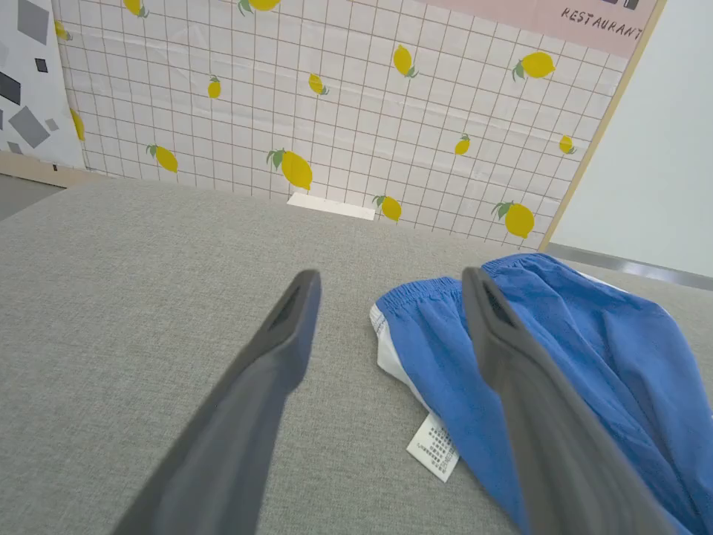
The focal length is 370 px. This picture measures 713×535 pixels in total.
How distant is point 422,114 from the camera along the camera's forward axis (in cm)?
80.4

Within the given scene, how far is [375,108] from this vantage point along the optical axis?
80.9 centimetres

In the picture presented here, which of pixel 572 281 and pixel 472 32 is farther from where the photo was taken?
pixel 472 32

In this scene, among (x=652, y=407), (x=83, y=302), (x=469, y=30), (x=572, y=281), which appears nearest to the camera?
(x=652, y=407)

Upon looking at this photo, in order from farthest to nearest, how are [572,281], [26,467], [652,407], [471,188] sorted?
[471,188], [572,281], [652,407], [26,467]

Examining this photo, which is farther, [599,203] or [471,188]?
[599,203]

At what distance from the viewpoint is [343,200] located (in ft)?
3.103

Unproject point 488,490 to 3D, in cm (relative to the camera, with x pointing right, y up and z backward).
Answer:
(6.9, -11.7, -18.8)

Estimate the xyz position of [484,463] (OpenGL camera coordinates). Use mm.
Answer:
(69, -106, -194)

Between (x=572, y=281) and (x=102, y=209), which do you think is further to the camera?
(x=102, y=209)

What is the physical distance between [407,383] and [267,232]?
0.211 meters

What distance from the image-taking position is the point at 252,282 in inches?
11.65

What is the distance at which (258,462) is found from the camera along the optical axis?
69mm

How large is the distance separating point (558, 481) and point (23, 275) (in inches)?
13.99

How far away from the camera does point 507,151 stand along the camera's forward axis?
822 millimetres

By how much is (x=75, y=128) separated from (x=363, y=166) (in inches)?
29.21

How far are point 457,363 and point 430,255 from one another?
6.89 inches

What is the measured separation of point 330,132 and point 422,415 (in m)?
0.759

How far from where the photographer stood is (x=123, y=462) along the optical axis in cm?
18.0

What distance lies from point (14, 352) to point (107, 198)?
0.225 meters

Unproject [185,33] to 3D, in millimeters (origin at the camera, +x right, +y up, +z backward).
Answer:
(-369, 505, -768)

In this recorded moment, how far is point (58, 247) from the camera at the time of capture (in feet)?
1.007

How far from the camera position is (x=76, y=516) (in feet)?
0.526
